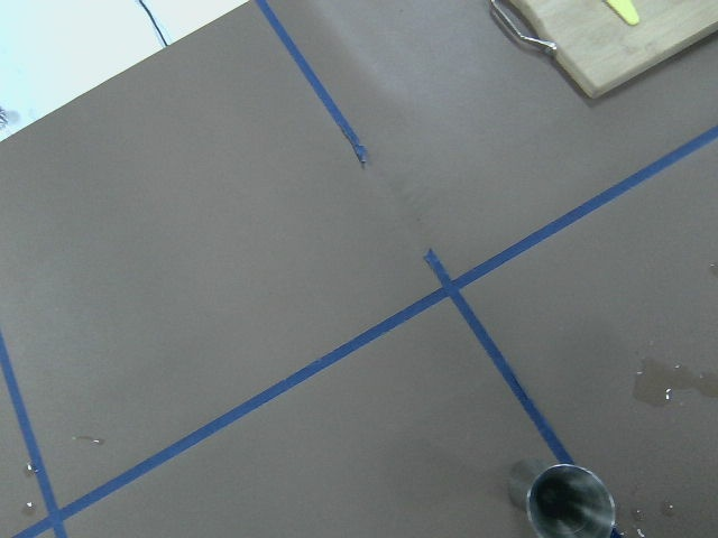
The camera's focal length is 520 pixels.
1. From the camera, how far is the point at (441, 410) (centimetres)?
43.2 centimetres
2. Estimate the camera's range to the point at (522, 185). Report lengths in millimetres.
479 millimetres
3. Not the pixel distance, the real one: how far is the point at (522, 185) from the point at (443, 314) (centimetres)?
14.1 centimetres
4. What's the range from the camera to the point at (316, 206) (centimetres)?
50.2 centimetres
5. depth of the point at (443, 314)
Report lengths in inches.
17.9 inches
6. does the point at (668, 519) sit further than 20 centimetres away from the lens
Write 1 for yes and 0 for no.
1
